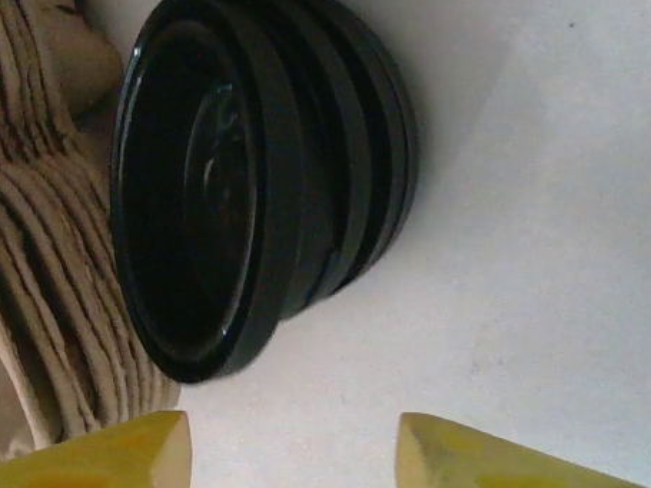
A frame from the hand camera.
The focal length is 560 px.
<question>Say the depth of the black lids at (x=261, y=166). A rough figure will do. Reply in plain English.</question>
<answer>Depth: 10 centimeters.</answer>
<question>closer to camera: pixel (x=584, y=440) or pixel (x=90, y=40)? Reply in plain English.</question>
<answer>Pixel (x=584, y=440) is closest.</answer>
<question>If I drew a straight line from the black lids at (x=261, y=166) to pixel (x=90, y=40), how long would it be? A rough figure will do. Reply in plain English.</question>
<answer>Close to 15 centimeters.</answer>
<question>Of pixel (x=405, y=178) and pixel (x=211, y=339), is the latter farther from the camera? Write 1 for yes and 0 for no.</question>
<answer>0</answer>
